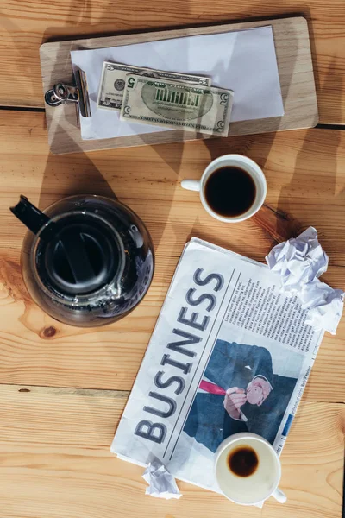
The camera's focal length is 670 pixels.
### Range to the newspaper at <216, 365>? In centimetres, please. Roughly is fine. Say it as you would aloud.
ninety-eight centimetres

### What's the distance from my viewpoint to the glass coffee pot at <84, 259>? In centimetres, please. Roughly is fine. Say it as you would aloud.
seventy-six centimetres

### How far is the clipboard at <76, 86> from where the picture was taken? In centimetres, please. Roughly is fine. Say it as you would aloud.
ninety-four centimetres

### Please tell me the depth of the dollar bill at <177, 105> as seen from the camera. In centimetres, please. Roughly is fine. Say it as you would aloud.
ninety-five centimetres

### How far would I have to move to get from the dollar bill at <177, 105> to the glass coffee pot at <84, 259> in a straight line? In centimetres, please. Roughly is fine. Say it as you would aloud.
thirty-one centimetres

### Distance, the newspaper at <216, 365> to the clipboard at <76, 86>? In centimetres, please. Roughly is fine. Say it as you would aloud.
forty-five centimetres

